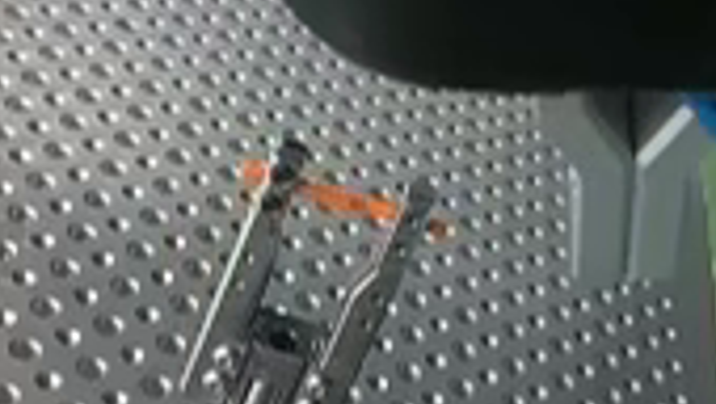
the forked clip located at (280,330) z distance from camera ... 26.0cm
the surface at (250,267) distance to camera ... 24.8cm
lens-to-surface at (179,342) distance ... 43.2cm
